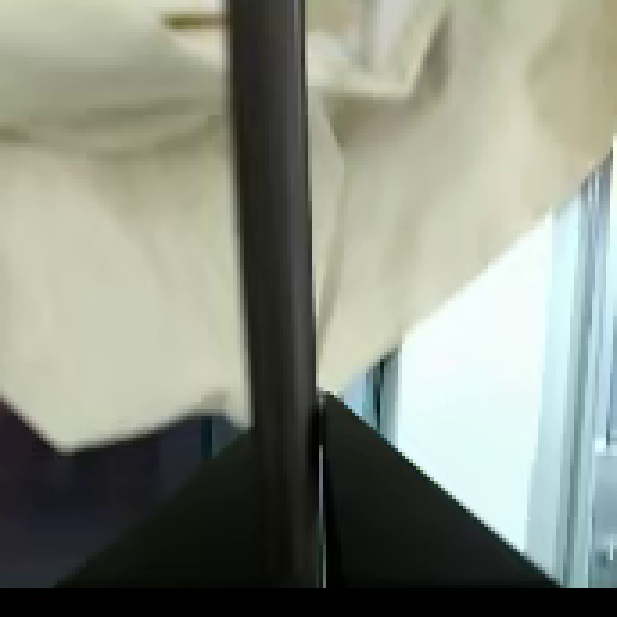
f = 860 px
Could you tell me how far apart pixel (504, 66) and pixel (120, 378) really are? Close to 0.175 meters.
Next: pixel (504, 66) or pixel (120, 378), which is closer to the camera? Going with pixel (120, 378).
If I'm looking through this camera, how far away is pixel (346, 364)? Looks like 0.303 meters.
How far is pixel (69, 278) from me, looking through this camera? It's about 0.224 meters away.
